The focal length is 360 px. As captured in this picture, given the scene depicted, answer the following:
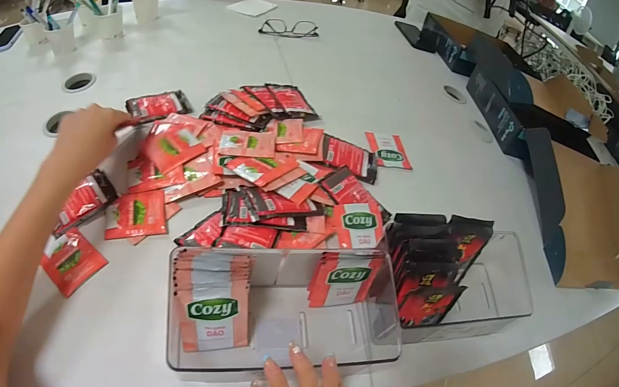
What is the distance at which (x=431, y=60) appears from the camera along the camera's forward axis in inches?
33.83

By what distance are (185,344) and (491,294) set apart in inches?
15.74

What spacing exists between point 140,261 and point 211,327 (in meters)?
0.120

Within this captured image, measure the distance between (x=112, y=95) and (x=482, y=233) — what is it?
58.6 cm

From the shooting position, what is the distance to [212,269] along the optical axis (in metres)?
0.294

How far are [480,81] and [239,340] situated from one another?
0.775 meters

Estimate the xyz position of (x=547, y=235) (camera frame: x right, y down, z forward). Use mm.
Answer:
(424, 55, 521)

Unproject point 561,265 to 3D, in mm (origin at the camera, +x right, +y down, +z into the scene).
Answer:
(422, 97, 470)

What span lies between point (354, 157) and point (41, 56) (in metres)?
0.697

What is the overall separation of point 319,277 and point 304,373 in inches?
4.08

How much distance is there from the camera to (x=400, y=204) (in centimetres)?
49.4

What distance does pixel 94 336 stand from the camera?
0.286m

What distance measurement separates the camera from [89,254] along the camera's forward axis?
33.8 centimetres

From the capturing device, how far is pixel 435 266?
339mm

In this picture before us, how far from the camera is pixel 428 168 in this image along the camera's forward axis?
0.564 metres

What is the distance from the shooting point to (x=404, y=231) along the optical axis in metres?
0.349

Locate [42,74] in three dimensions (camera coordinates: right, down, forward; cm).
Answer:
(-51.6, -26.4, 54.3)

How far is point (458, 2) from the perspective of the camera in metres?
1.021
